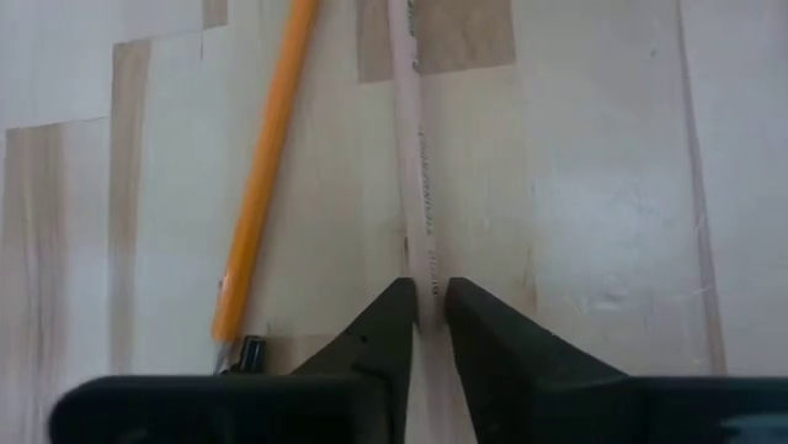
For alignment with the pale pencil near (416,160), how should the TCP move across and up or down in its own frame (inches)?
Left: 0.2 inches, up: 1.3 inches.
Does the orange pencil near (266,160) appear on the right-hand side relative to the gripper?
No.
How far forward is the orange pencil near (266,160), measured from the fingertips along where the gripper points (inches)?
About 0.7 inches.
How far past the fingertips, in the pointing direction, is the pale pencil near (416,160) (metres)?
About 0.013 metres.
